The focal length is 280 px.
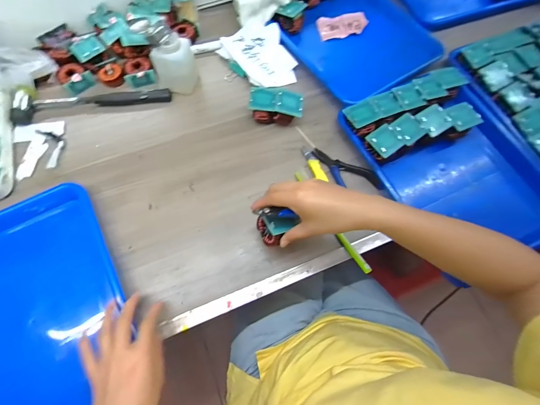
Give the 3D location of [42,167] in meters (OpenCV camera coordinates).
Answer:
(-0.378, -0.059, 0.470)

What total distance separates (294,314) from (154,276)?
0.241 m

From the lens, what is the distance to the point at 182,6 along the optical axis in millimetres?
562

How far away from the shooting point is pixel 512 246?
32.0cm

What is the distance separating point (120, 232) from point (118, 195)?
6.1cm

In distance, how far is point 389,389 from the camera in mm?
259

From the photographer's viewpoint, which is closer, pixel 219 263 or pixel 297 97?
pixel 219 263

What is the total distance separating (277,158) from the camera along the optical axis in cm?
48.3

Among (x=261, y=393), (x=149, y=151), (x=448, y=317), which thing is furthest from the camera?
(x=448, y=317)

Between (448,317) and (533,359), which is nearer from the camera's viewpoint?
(533,359)

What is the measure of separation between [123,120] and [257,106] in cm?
24.5

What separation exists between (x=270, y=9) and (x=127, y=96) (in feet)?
1.072

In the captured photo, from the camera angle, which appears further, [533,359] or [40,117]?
[40,117]

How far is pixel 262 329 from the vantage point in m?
0.496

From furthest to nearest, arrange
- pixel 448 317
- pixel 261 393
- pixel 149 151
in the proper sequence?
pixel 448 317 > pixel 149 151 > pixel 261 393

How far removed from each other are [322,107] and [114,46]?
1.331 ft

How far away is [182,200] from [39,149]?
0.266 metres

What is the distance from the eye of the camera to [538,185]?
46.3 cm

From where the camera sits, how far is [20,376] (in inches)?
15.93

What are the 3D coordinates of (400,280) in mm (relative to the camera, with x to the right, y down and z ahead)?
(338, 203, 743)

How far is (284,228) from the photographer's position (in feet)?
1.195

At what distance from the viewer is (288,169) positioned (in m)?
0.474

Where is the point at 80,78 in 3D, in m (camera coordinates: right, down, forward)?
(-0.338, -0.221, 0.504)
